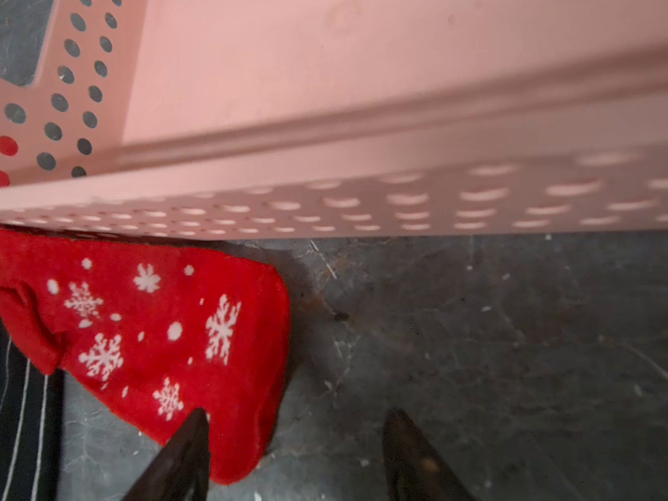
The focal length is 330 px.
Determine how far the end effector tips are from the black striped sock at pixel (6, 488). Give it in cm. The straight-line distance between the gripper tips and the black striped sock at pixel (6, 488) is 16.9 centimetres.
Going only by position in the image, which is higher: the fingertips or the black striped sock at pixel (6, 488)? In the image, the fingertips appear higher than the black striped sock at pixel (6, 488).
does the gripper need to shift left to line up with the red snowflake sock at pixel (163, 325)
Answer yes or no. Yes.
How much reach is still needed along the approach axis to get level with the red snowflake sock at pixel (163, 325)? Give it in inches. The gripper's remaining advance to be level with the red snowflake sock at pixel (163, 325) is 1.9 inches.
